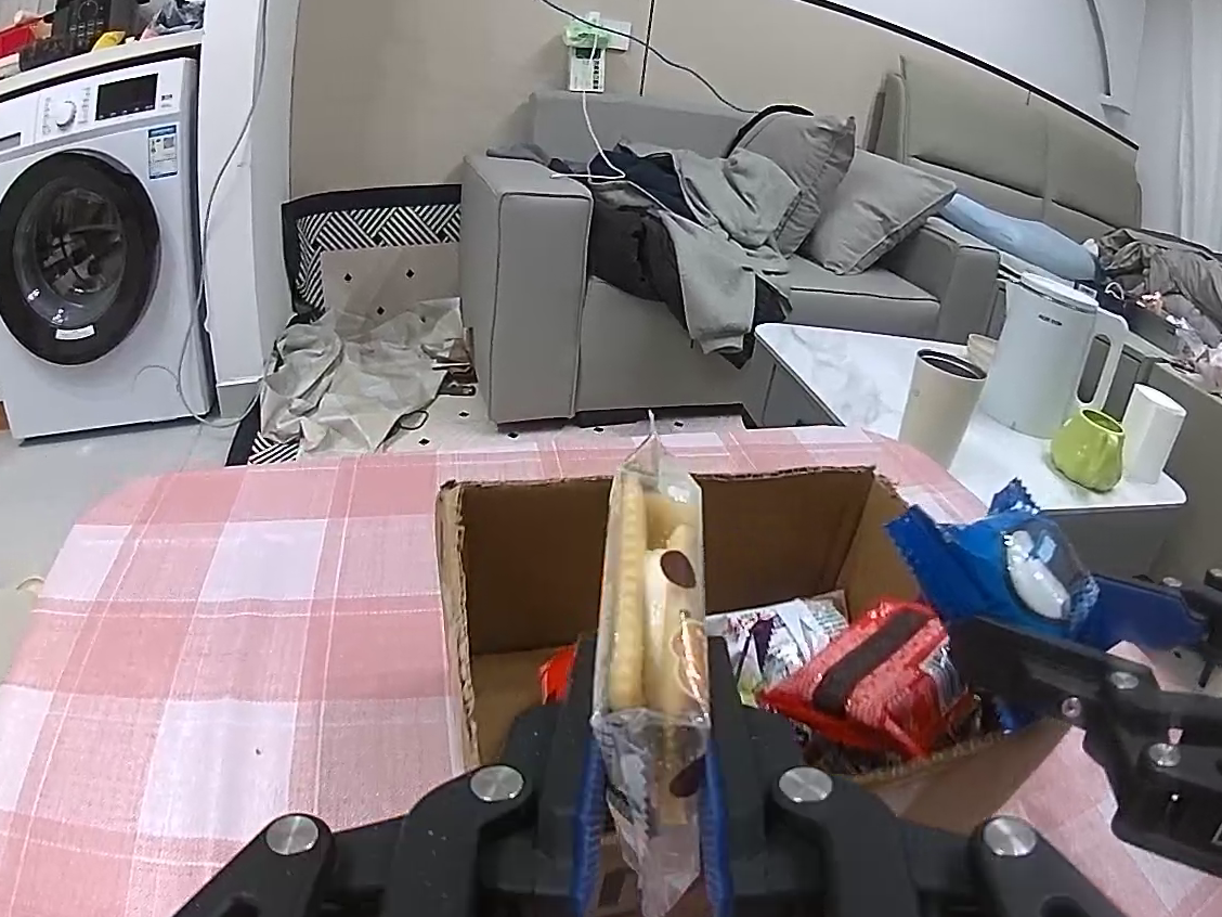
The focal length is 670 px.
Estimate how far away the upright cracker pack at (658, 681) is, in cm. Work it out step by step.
True size ≈ 1.7 cm
Edges: (594, 681), (704, 681)
Size in pixels = 704 - 594 = 110 px
Distance from the camera = focal length · true size / size in pixels = 670 · 1.7 / 110 = 10.4 cm
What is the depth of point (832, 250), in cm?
207.8
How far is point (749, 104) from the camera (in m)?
2.205
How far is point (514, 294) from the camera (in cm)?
159.6
